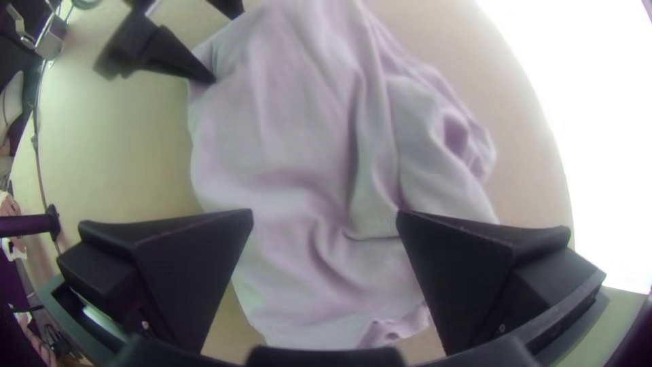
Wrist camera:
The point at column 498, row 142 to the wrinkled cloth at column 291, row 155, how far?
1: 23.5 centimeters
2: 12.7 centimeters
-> 1
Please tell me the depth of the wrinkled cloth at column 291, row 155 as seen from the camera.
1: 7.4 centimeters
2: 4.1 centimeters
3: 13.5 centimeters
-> 3
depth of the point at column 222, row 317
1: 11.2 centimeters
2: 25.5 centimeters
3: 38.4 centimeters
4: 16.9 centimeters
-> 4
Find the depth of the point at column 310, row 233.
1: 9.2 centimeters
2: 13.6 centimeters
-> 2
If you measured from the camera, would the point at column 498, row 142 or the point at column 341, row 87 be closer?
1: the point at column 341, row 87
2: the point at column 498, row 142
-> 1
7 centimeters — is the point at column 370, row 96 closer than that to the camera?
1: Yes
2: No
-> 2
